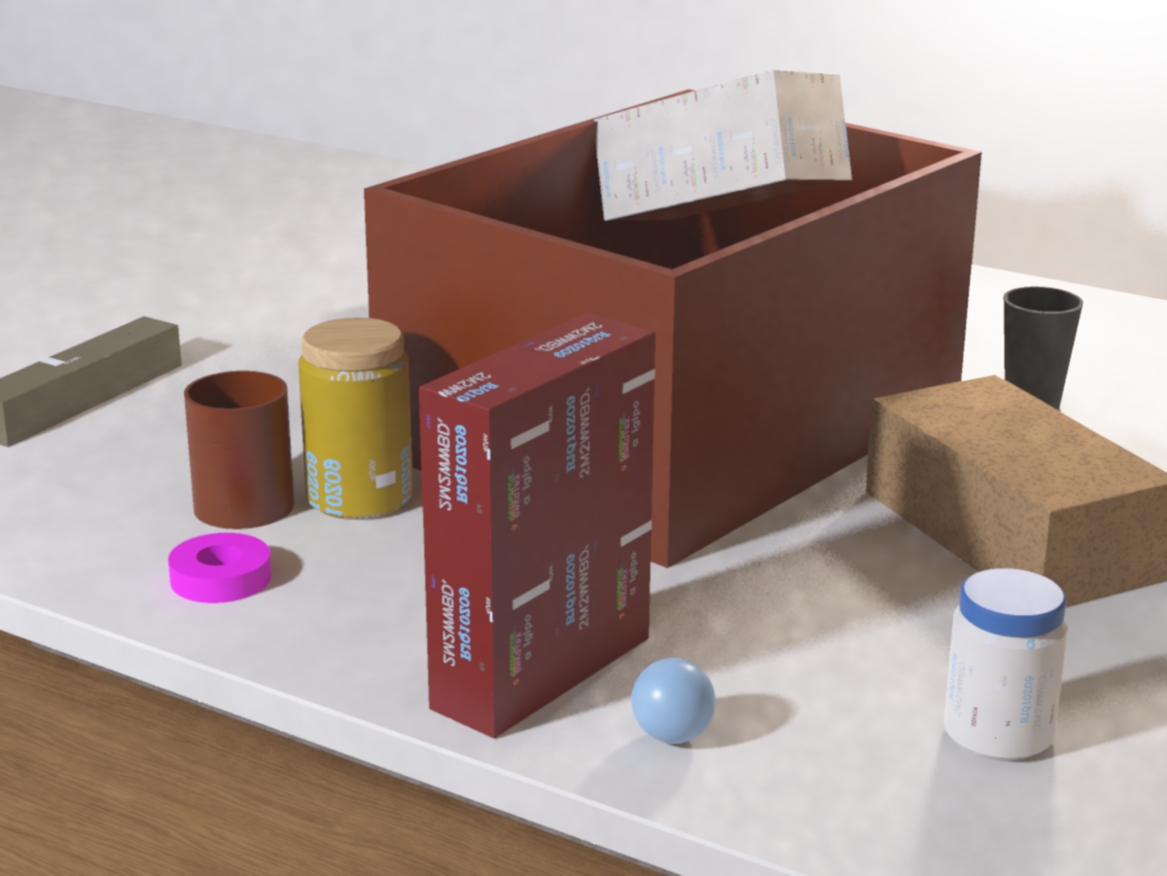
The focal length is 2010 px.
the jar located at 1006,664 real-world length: 0.1 m
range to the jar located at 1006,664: 1.2 m
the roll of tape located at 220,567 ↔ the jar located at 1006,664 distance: 0.5 m
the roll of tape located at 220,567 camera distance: 1.4 m
